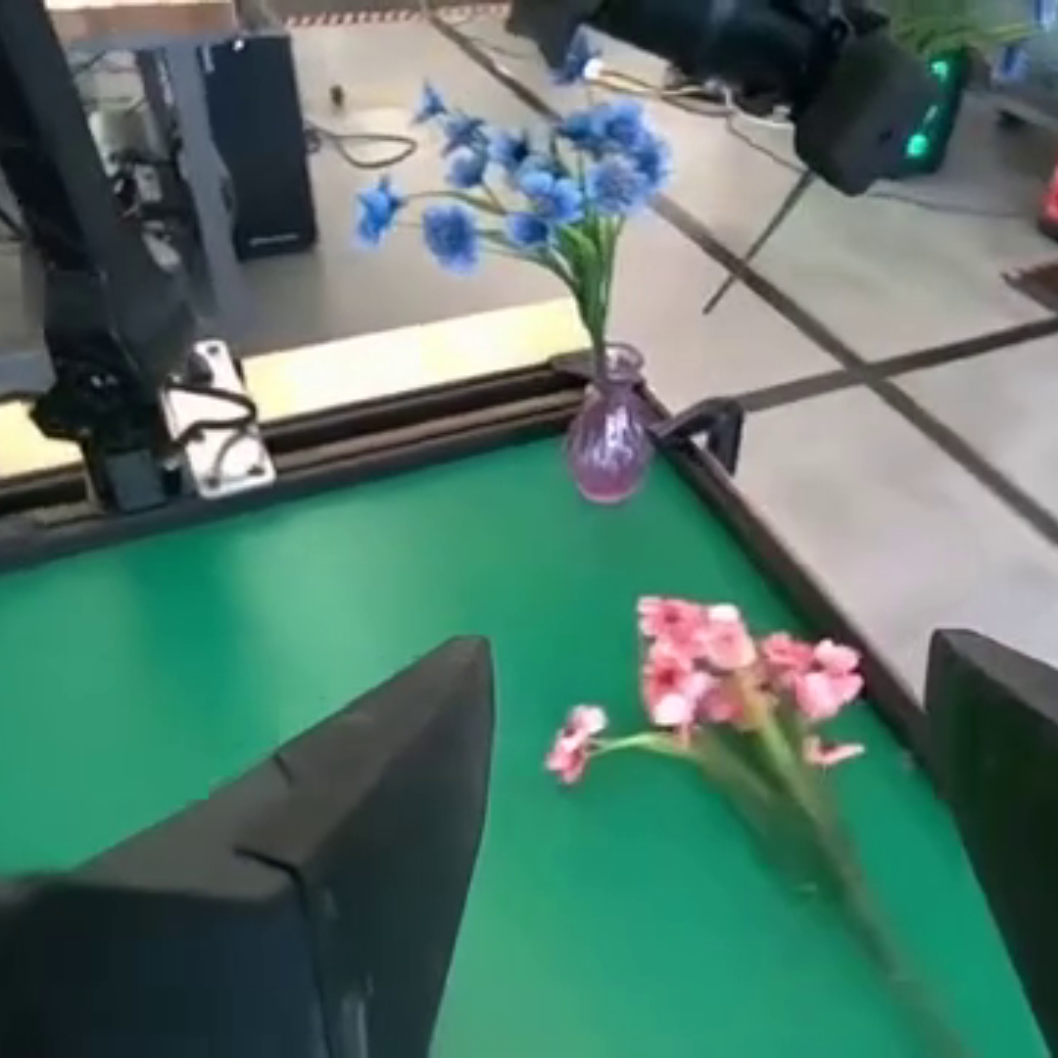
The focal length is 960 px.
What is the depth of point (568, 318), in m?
0.853
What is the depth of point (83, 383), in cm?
57.6
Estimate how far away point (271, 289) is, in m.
2.385
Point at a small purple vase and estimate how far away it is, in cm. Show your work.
Position in the image: (612, 442)
Endpoints: (590, 497), (642, 359)
Size in pixels = sqrt((642 - 590)^2 + (497 - 359)^2) = 147 px
True size ≈ 10.3 cm
Distance from the camera = focal length * true size / size in pixels = 960 * 10.3 / 147 = 67.3 cm
